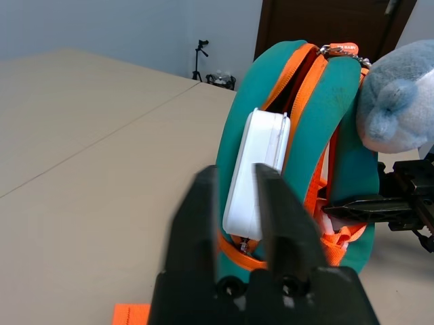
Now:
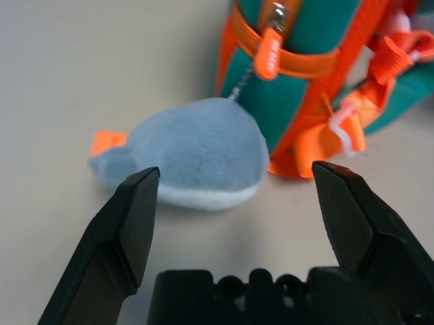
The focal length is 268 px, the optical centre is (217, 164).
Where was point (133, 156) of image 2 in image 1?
out of view
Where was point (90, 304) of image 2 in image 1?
on the gripper
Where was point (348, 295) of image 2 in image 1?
on the gripper
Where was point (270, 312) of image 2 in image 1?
on the gripper
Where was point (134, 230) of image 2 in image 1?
on the gripper
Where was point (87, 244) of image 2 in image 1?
on the gripper
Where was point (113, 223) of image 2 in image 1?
on the gripper
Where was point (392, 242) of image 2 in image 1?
on the gripper
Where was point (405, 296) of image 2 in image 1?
on the gripper
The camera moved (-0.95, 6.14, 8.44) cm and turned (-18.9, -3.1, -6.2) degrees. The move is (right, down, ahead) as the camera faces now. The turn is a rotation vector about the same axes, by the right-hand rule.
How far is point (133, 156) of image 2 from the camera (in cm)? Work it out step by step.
Match in image 1: out of view, so can't triangulate
Estimated depth ≈ 16.1 cm
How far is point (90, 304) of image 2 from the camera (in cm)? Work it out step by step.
Match in image 1: it moves with the camera, so can't triangulate
Estimated depth ≈ 6.8 cm
